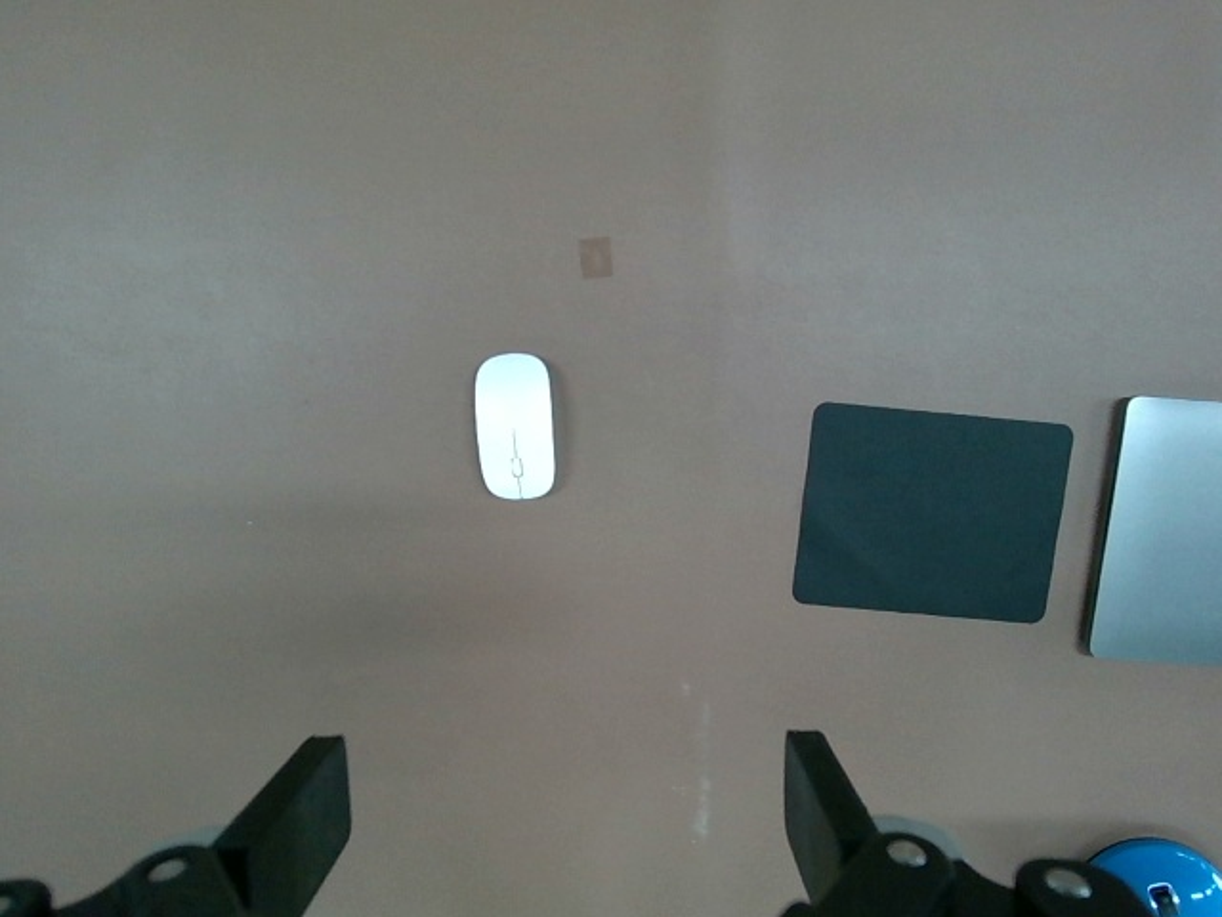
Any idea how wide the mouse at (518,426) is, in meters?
My estimate is 0.059m.
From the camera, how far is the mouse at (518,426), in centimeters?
Looks like 57.2cm.
